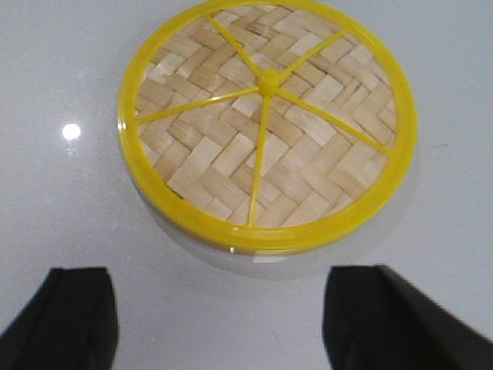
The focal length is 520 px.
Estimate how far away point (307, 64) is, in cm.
38.3
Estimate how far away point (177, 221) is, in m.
0.349
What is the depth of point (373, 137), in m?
0.369
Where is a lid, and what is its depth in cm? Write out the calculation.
Position in the image: (267, 119)
Opposite edges: (119, 123), (416, 123)
Span in pixels = 416 - 119 = 297 px
Real span ≈ 21.6 cm
Depth = focal length * real span / span in pixels = 520 * 21.6 / 297 = 37.8 cm
